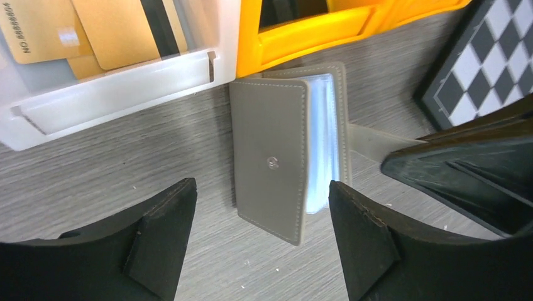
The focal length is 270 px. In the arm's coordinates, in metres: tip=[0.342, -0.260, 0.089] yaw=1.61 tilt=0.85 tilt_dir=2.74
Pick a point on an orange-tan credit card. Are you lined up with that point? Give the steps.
Orange-tan credit card: pixel (45, 36)
Where the gripper would land, going straight down: (223, 165)
Gap right in the picture ≈ -0.103 m
Gap up in the picture ≈ 0.081 m
Picture right, in the arm's axes = (cos(yaw), sin(yaw)) = (cos(1.61), sin(1.61)) = (-0.039, 0.999)
Picture up, in the arm's axes = (-sin(yaw), cos(yaw)) = (-0.999, -0.039)
Move = gap right · picture right + gap up · picture up = -0.103 · (-0.039, 0.999) + 0.081 · (-0.999, -0.039) = (-0.077, -0.106) m
Target = tip + move = (0.342, -0.260) + (-0.077, -0.106) = (0.265, -0.366) m
Distance to move = √((-0.077)² + (-0.106)²) = 0.131 m
Lined up (within 0.02 m)? 0.131 ≥ 0.02, so no
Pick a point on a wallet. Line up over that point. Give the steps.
Wallet: pixel (296, 138)
Where the gripper would land, going straight down: (223, 165)
Gap right in the picture ≈ 0.025 m
Gap up in the picture ≈ 0.025 m
Picture right, in the arm's axes = (cos(yaw), sin(yaw)) = (cos(1.61), sin(1.61)) = (-0.039, 0.999)
Picture up, in the arm's axes = (-sin(yaw), cos(yaw)) = (-0.999, -0.039)
Move = gap right · picture right + gap up · picture up = 0.025 · (-0.039, 0.999) + 0.025 · (-0.999, -0.039) = (-0.026, 0.024) m
Target = tip + move = (0.342, -0.260) + (-0.026, 0.024) = (0.316, -0.236) m
Distance to move = √((-0.026)² + 0.024²) = 0.035 m
Already lined up (within 0.02 m)? 0.035 ≥ 0.02, so no
